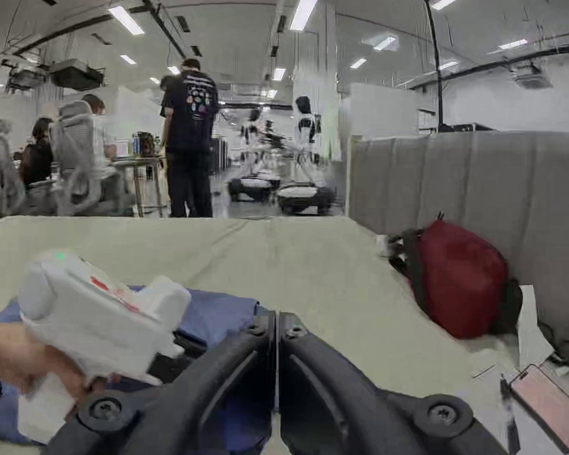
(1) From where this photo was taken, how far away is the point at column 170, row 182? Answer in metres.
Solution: That's 1.729 m.
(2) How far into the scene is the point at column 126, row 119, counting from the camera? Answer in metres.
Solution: About 5.225 m from the camera.
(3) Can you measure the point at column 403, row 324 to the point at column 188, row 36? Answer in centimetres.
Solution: About 788.3 cm.
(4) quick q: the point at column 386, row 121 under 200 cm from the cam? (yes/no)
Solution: No
